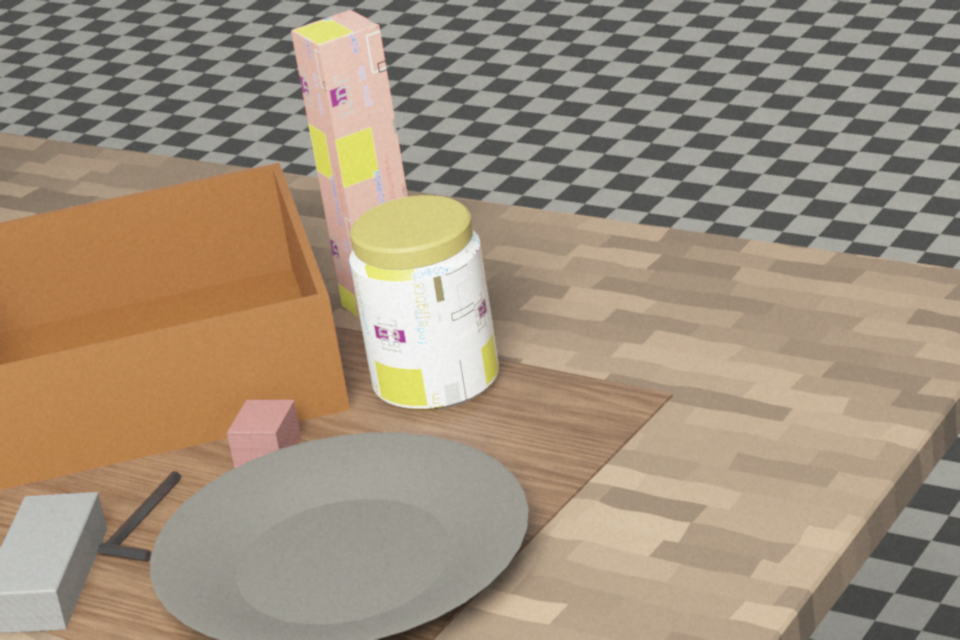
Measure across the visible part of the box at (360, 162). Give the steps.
True span ~ 5.7 cm
Opposite edges: (317, 170), (400, 155)
Span in pixels = sqrt((400 - 317)**2 + (170 - 155)**2) = 84 px
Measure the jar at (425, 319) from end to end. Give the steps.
True span ~ 13.4 cm
Opposite edges: (405, 197), (441, 409)
Span in pixels = sqrt((441 - 405)**2 + (409 - 197)**2) = 215 px
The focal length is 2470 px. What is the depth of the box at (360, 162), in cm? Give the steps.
Depth = focal length * true span / span in pixels = 2470 * 5.7 / 84 = 167.6 cm
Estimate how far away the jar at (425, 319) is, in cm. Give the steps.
Depth = focal length * true span / span in pixels = 2470 * 13.4 / 215 = 153.9 cm
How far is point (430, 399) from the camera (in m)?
1.528
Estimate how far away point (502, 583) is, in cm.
136.8
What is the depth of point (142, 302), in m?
1.717
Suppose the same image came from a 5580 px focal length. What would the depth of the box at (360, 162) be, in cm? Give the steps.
Depth = focal length * true span / span in pixels = 5580 * 5.7 / 84 = 378.6 cm
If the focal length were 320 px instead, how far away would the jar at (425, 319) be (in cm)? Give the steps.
Depth = focal length * true span / span in pixels = 320 * 13.4 / 215 = 19.9 cm
